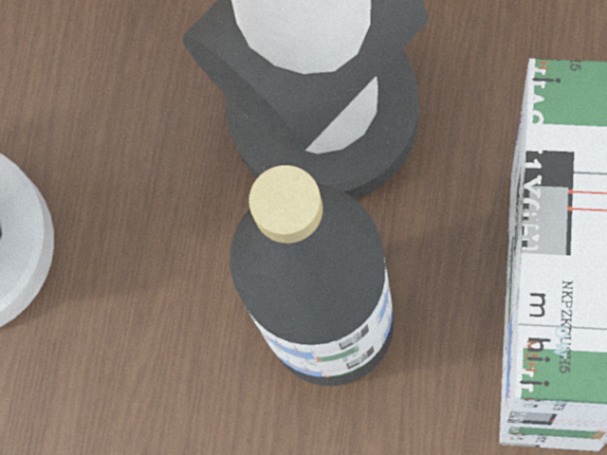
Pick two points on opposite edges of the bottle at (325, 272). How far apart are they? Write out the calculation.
Physical span ≈ 7.4 cm
Endpoints: (235, 288), (385, 263)
Apparent span = sqrt((385 - 235)^2 + (288 - 263)^2) = 152 px
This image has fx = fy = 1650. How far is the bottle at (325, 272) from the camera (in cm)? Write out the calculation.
Distance = focal length * physical span / apparent span = 1650 * 7.4 / 152 = 80.3 cm
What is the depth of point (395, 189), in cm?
100.9
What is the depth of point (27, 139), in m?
1.036
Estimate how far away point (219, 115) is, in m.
1.030
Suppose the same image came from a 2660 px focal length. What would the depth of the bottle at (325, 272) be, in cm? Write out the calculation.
Distance = focal length * physical span / apparent span = 2660 * 7.4 / 152 = 129.5 cm
